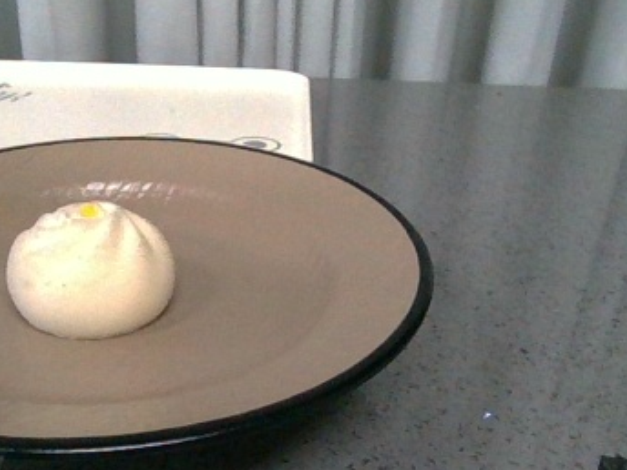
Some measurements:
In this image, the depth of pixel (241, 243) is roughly thirty-one centimetres.
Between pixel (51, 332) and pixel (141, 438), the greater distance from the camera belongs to pixel (51, 332).
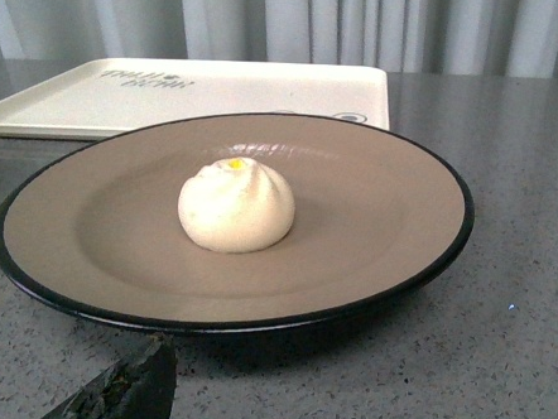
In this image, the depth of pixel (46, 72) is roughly seventy-two centimetres.
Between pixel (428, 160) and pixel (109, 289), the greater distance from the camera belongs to pixel (428, 160).
